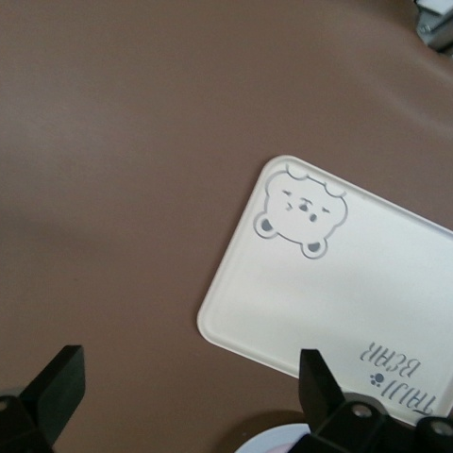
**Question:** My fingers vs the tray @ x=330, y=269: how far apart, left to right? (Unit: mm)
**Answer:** That's 165 millimeters to the right.

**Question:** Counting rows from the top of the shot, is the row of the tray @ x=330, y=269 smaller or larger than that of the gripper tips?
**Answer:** The row number is smaller for the tray @ x=330, y=269.

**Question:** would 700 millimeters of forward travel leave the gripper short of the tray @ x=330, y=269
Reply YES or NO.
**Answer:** NO

